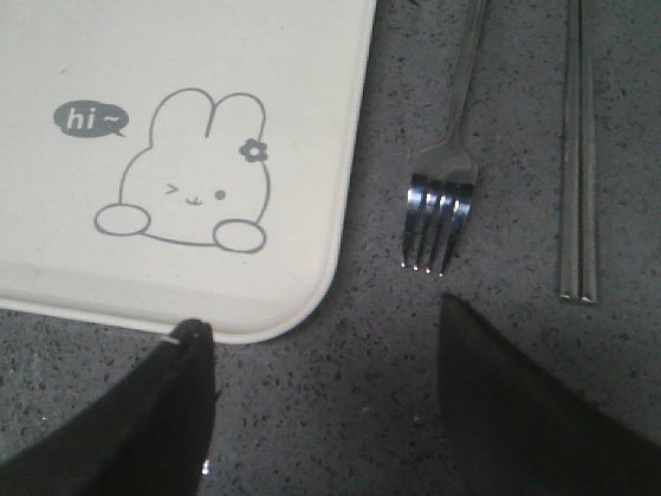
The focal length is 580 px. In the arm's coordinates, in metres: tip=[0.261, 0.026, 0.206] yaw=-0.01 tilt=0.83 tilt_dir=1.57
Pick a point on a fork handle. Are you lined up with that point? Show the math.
Fork handle: pixel (465, 75)
Going straight down, the gripper lands at: (335, 416)
Offset right in the image ≈ 0.060 m
Offset up in the image ≈ 0.138 m
Image right, in the arm's axes = (cos(yaw), sin(yaw)) = (cos(-0.01), sin(-0.01)) = (1.000, -0.010)
Image up, in the arm's axes = (-sin(yaw), cos(yaw)) = (0.010, 1.000)
Move = offset right × image right + offset up × image up = 0.060 × (1.000, -0.010) + 0.138 × (0.010, 1.000) = (0.061, 0.137) m
Goal = tip + move = (0.261, 0.026) + (0.061, 0.137) = (0.322, 0.163) m
Length of the move = √(0.061² + 0.137²) = 0.150 m
Lined up (within 0.02 m)? 0.150 ≥ 0.02, so no
